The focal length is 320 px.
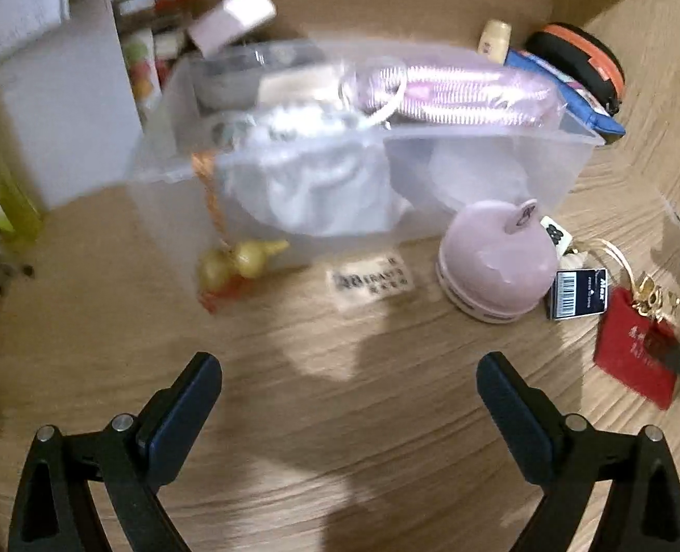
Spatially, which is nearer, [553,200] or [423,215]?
[423,215]

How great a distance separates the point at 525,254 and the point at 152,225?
0.510ft

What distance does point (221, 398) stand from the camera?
123mm

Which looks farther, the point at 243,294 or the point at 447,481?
the point at 243,294

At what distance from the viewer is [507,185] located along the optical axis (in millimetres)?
157

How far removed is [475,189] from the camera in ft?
0.502

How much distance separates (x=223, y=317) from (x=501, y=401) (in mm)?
124

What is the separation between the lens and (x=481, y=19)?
296 mm

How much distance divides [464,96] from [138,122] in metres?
0.222

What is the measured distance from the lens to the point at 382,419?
12.1 cm

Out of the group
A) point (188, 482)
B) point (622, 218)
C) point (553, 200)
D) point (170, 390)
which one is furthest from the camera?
point (622, 218)

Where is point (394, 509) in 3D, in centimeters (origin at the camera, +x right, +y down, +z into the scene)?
(2.0, 9.1, 9.9)

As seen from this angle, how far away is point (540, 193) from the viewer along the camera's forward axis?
172mm

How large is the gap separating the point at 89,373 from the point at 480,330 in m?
0.201

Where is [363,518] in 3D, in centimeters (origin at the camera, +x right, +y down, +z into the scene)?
(0.8, 9.3, 9.7)

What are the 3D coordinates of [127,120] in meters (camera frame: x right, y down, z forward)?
(-0.159, -0.113, 0.177)

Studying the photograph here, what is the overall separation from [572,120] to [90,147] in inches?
13.98

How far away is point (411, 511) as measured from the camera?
0.321ft

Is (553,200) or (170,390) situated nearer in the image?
(170,390)

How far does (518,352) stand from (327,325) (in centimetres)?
9.6

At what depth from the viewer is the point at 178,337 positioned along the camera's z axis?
0.138 meters

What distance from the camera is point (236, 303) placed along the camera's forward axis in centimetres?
15.2

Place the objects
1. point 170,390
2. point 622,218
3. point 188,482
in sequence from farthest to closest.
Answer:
point 622,218, point 188,482, point 170,390
